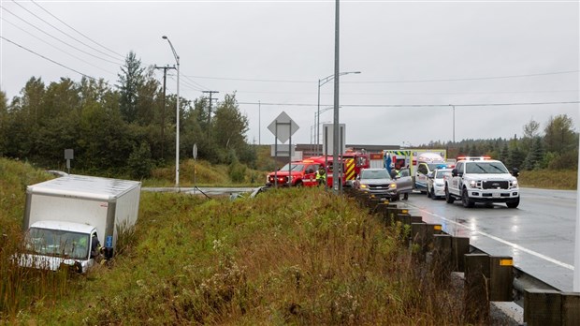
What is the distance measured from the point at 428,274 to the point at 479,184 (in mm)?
18251

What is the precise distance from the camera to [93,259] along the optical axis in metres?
15.6

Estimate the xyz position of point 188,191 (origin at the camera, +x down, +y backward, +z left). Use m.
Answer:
(1.87, -39.66, 6.66)

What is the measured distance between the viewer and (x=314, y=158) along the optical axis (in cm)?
4212

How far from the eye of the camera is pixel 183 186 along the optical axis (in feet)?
164

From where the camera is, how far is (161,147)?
6412 cm

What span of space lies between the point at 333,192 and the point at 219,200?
11.3 metres

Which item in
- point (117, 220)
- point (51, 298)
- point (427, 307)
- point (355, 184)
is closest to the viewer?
point (427, 307)

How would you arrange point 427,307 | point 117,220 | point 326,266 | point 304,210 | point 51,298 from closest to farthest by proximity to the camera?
1. point 427,307
2. point 326,266
3. point 51,298
4. point 304,210
5. point 117,220

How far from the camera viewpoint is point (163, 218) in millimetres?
25203

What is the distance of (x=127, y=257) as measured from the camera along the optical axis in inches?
615

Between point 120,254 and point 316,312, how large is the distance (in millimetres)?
13657

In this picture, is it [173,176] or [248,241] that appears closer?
[248,241]

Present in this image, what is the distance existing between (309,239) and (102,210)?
35.1 ft

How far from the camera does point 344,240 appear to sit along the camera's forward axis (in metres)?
7.91

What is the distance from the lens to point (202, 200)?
30125 mm

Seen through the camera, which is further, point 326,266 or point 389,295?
point 326,266

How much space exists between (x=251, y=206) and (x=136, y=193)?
22.3 ft

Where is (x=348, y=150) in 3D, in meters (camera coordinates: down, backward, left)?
(-0.91, -43.38, -4.19)

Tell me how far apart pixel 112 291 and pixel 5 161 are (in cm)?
2925

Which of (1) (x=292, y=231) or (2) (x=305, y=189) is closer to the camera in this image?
(1) (x=292, y=231)

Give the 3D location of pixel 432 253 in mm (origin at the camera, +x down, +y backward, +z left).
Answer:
(896, -6000, -1416)

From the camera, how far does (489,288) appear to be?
487 centimetres
